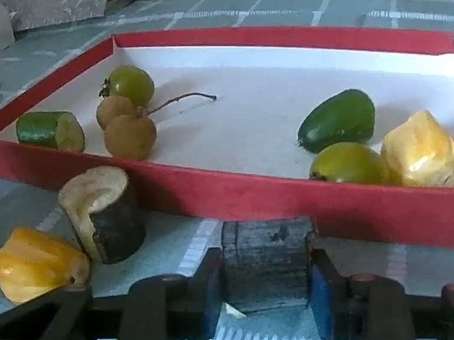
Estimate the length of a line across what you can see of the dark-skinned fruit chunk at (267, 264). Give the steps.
Actual span ~ 2.9 cm
Edges: (266, 221), (270, 310)
Apparent span = sqrt((270 - 266)**2 + (310 - 221)**2) = 89 px
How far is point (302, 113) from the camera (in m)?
0.291
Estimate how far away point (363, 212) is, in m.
0.177
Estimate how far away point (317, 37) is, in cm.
34.0
